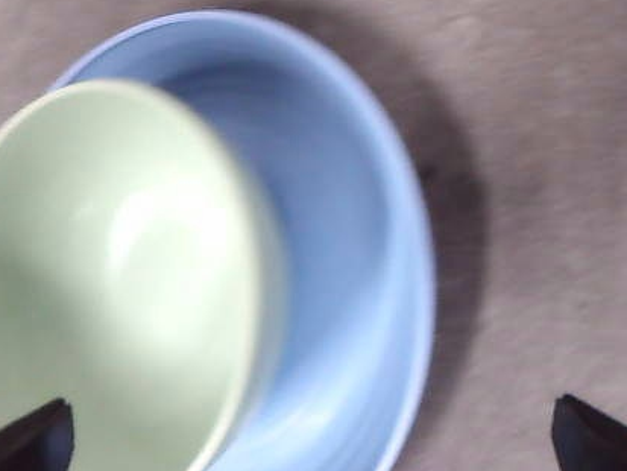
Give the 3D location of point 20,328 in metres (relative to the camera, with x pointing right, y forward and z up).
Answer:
(-0.113, 0.263, -0.036)

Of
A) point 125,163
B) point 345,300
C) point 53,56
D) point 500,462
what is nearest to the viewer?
point 500,462

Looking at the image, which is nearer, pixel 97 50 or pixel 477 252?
pixel 477 252

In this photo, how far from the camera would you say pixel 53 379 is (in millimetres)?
260

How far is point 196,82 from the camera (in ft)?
0.85

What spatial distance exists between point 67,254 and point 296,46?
0.13m

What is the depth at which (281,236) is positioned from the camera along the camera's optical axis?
0.785ft

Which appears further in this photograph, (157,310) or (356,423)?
(157,310)

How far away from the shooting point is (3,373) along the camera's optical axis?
0.25m

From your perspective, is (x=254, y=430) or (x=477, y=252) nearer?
(x=477, y=252)

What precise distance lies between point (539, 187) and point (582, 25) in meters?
0.05

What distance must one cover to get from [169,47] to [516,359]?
163 mm

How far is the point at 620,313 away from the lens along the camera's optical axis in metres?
0.20

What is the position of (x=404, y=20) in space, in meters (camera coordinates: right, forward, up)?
(0.031, 0.233, 0.072)

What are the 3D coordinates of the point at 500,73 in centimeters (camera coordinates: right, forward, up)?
(5.9, 21.7, 5.1)

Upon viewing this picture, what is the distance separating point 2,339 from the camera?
25.8 centimetres

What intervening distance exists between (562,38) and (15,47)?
244 millimetres

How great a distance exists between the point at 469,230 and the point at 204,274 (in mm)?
103

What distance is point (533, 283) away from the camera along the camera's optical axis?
20.8 cm

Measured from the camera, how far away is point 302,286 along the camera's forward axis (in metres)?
0.24

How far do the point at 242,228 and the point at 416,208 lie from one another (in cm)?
5.1

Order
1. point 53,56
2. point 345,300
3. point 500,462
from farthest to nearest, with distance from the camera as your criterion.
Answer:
1. point 53,56
2. point 345,300
3. point 500,462

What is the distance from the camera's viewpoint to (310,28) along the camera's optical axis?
250 millimetres
